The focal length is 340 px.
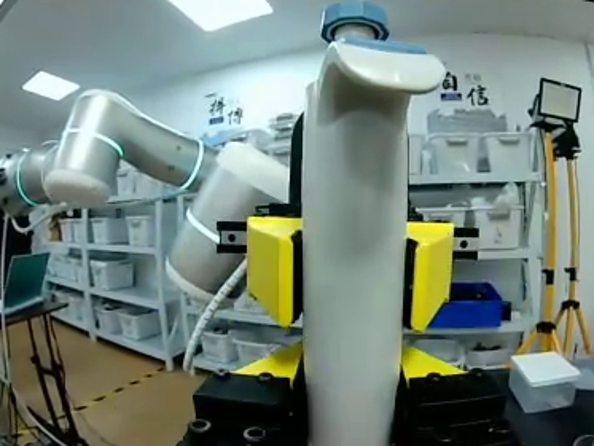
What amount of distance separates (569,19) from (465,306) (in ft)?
7.43

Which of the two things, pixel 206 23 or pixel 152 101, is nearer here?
pixel 206 23

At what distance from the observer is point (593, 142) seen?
171.9cm

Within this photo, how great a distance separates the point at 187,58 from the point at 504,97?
8.907ft

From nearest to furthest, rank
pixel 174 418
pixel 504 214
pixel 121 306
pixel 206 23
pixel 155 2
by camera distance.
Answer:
pixel 504 214 → pixel 174 418 → pixel 155 2 → pixel 206 23 → pixel 121 306

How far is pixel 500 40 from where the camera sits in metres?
2.00

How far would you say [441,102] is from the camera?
7.162 ft

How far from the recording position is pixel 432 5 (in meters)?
1.86

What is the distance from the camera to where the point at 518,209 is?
1.45 meters

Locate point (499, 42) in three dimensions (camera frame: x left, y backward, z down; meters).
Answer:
(-1.525, -2.007, -1.447)

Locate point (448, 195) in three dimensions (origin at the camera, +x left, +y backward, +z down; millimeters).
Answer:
(-987, -2045, -186)

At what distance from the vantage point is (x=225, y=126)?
285.3 cm

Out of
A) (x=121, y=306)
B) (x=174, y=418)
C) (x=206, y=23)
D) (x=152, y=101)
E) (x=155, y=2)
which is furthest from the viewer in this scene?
(x=152, y=101)

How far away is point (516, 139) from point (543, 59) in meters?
1.13

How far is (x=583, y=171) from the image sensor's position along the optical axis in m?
1.76

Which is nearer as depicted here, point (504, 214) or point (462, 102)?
point (504, 214)

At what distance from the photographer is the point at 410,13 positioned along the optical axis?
2002 mm

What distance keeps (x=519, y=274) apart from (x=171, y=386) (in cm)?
257.9

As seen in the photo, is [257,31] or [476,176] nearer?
[476,176]

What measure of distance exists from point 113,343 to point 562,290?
3.90 meters

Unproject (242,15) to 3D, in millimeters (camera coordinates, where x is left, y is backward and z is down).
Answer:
(450, -2089, -1490)

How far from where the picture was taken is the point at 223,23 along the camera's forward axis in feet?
7.12

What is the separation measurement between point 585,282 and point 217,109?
337.1 cm
